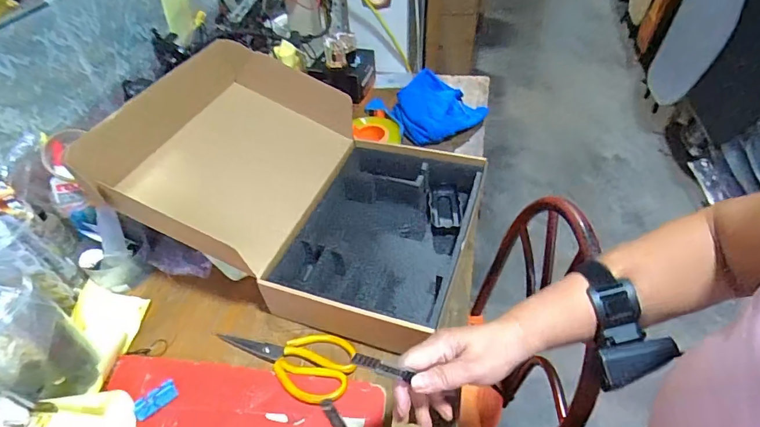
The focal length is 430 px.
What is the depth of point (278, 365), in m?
0.585
